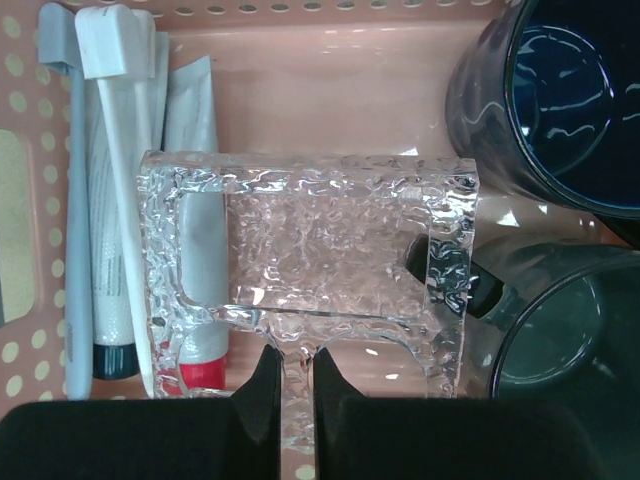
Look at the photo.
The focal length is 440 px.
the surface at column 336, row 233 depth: 13 centimeters
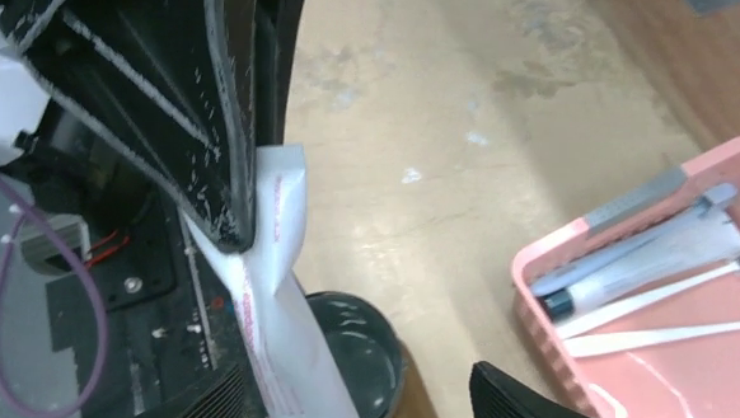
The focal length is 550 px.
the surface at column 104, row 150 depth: 43 centimeters
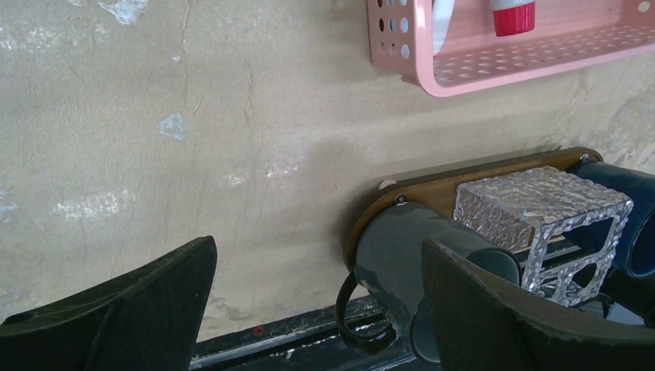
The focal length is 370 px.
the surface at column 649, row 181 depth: 31 centimeters
